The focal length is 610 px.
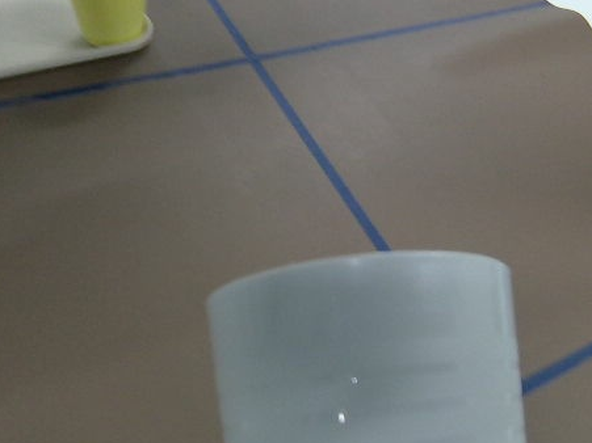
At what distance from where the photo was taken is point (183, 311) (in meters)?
0.412

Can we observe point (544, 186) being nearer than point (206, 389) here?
No

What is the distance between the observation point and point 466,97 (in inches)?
23.57

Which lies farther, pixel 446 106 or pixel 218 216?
pixel 446 106

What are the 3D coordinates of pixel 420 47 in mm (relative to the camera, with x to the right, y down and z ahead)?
(134, -188, 650)

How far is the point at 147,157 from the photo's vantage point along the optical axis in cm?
50.5

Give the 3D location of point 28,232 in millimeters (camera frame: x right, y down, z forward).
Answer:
(-191, 8, 445)

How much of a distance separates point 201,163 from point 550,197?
0.299 meters

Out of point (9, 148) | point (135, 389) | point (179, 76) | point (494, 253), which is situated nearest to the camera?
point (135, 389)

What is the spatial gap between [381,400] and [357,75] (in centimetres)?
52.3

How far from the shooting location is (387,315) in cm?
11.7

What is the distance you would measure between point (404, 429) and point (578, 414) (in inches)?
12.79

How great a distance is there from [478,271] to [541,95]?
1.796 feet

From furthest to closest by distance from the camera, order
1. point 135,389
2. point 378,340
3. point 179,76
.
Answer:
point 179,76 > point 135,389 > point 378,340

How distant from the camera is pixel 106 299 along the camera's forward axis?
1.358 feet

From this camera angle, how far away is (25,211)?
45.8 cm

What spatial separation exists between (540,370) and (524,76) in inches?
13.78

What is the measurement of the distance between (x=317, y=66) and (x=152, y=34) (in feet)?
0.552

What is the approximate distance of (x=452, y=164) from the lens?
53.1 centimetres

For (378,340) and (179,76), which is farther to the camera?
(179,76)

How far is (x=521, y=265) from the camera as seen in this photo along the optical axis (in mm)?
462

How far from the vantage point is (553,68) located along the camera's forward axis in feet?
2.125

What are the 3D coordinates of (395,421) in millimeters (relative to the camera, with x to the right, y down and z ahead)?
(19, 39, 116)
